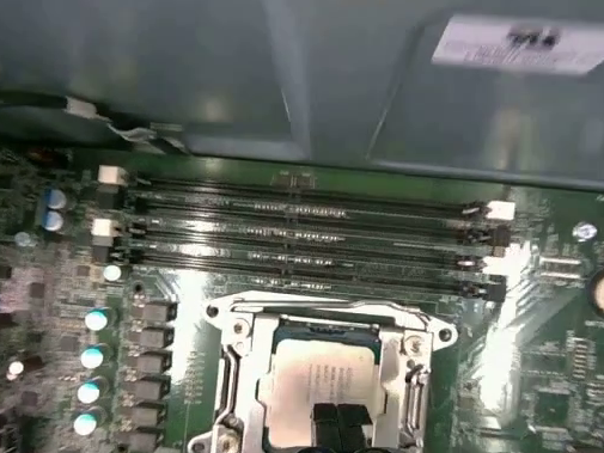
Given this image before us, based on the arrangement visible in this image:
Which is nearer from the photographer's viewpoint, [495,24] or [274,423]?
[495,24]

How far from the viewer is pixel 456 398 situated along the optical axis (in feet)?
0.618

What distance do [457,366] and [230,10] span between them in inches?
6.29

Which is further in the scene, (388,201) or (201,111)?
(388,201)

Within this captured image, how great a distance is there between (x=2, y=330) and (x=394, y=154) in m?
0.177

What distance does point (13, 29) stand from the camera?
0.105m

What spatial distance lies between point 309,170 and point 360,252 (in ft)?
0.131

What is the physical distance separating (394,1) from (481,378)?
0.160 meters

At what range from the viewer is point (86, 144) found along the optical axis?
7.92 inches

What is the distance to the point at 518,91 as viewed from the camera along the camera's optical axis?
0.345 feet

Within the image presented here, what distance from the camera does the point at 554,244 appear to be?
0.191 m

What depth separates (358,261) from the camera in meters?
0.192

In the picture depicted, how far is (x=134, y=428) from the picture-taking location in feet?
0.630

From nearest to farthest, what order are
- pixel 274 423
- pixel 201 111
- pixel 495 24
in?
pixel 495 24
pixel 201 111
pixel 274 423

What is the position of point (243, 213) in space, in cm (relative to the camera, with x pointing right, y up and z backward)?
(-2.4, 0.5, -19.6)

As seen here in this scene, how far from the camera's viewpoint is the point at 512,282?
191 mm

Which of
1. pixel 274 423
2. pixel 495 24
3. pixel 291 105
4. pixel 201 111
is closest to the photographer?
pixel 495 24

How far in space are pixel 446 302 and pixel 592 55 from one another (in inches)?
4.85

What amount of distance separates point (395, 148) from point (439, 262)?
0.052m

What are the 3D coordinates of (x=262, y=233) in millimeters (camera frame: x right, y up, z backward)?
(-16, -3, -195)

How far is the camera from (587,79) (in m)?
0.095

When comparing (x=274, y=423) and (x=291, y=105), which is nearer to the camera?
(x=291, y=105)

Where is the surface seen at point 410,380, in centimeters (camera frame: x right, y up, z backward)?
(4.3, -6.1, -18.4)
